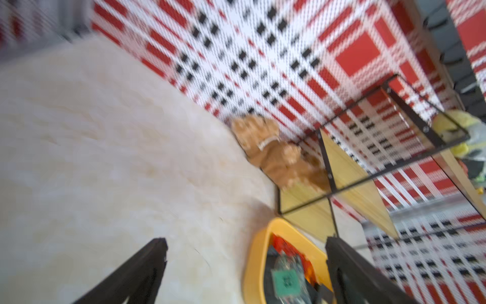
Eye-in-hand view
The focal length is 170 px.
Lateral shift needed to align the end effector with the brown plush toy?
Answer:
73 mm right.
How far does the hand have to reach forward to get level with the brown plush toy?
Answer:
305 mm.
